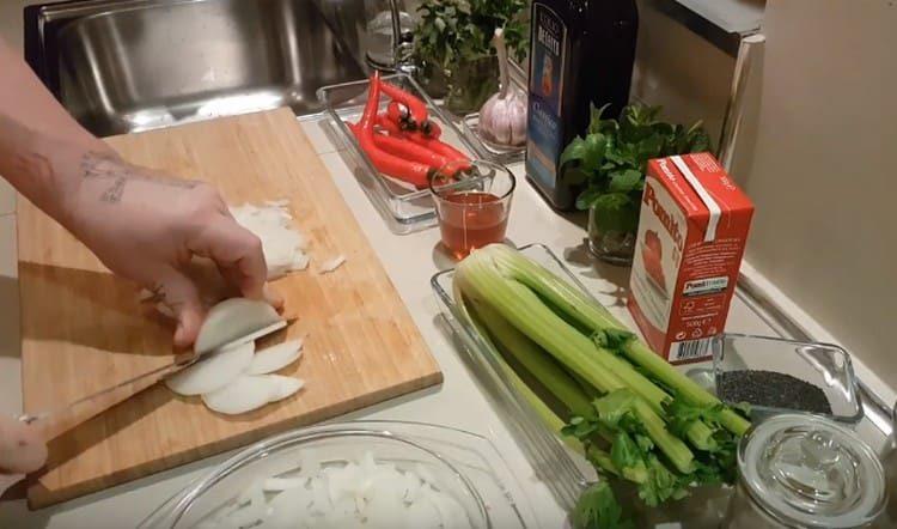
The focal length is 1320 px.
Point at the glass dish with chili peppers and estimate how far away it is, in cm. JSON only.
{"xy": [395, 144], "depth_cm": 112.1}
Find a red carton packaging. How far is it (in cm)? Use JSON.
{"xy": [688, 255], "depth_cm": 84.1}
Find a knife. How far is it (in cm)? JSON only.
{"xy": [127, 389], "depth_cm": 86.5}
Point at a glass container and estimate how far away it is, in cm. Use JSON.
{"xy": [377, 183], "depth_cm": 109.7}
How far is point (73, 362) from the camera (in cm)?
90.0
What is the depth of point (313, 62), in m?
1.438
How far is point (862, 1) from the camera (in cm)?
82.3
